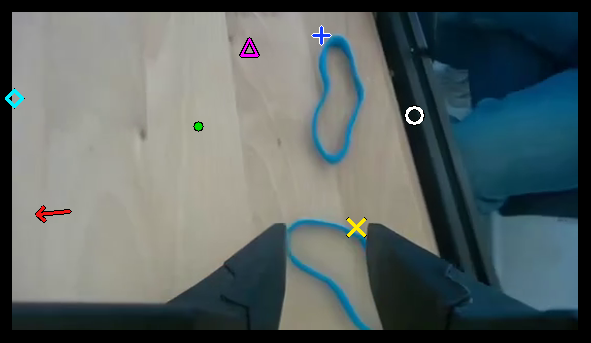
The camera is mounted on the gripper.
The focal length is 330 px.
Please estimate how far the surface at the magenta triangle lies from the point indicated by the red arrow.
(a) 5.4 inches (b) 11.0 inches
a
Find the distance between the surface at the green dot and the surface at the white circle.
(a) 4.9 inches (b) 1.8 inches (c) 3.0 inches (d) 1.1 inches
a
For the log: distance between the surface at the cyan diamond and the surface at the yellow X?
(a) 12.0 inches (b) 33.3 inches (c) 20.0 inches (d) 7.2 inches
d
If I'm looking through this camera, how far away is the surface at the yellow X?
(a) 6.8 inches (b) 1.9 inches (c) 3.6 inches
a
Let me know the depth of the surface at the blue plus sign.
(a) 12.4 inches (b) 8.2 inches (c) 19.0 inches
b
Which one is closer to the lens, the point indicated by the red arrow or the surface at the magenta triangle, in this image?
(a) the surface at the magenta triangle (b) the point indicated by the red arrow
b
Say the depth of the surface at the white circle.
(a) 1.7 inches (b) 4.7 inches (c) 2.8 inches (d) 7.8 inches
d
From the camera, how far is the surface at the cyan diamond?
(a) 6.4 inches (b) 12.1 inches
a
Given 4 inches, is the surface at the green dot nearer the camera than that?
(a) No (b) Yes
a
